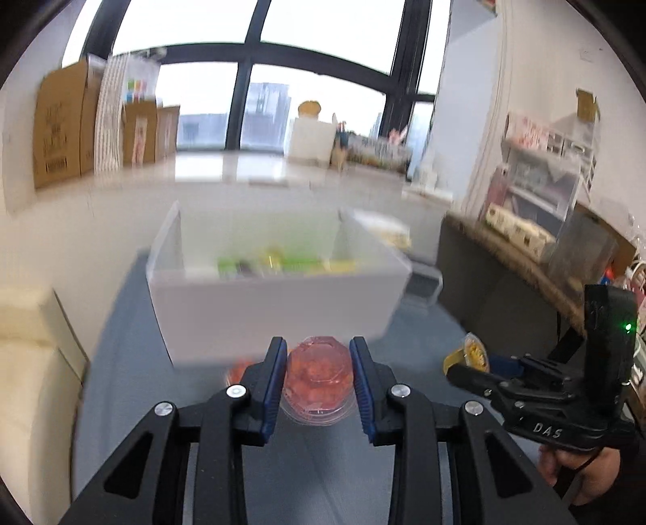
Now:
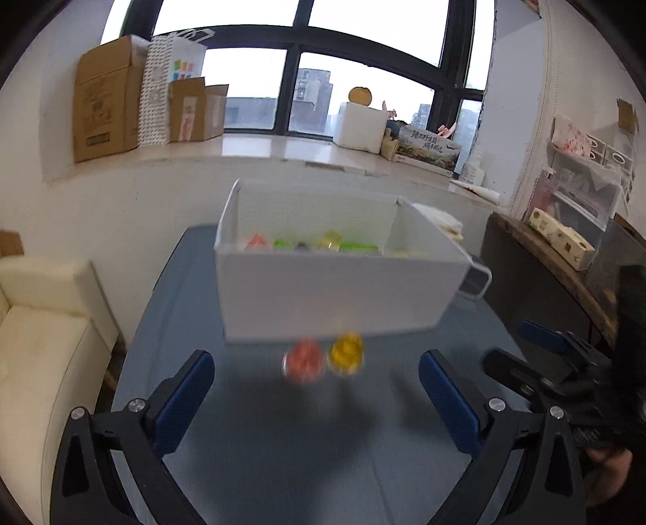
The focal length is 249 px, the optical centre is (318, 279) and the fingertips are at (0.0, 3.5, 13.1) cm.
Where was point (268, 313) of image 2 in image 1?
[206, 337]
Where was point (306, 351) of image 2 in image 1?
[243, 370]
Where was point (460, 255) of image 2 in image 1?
[398, 263]
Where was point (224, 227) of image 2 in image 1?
[162, 255]
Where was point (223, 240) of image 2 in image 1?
[160, 269]
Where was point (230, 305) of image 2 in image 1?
[170, 332]
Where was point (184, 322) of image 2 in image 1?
[135, 349]
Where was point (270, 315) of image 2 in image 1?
[208, 339]
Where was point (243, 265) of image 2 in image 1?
[177, 294]
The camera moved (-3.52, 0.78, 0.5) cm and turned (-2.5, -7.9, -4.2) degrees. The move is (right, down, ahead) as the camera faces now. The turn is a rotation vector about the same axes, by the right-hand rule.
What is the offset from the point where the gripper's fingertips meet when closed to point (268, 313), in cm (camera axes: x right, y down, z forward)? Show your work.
Match in image 1: (206, 337)
Lens distortion: too large to triangulate
Depth ~ 24.3 cm
Right of the camera = (x - centre x) * depth / focal length = (268 - 318) * 24.3 / 249 = -4.9 cm
Down from the camera = (y - centre y) * depth / focal length = (313 - 279) * 24.3 / 249 = 3.3 cm
From the fingertips = (right, down, depth) - fingertips = (-4.9, 3.3, 24.3) - (0.0, 3.5, 13.1) = (-4.9, -0.2, 11.2) cm
Between the fingers? no
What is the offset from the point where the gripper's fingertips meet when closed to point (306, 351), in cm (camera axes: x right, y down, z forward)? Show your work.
Match in image 1: (243, 370)
Lens distortion: too large to triangulate
Depth ~ 23.3 cm
Right of the camera ~ -1.2 cm
Down from the camera ~ 7.0 cm
From the fingertips = (right, down, depth) - fingertips = (-1.2, 7.0, 23.3) - (0.0, 3.5, 13.1) = (-1.2, 3.5, 10.2) cm
Between the fingers? no
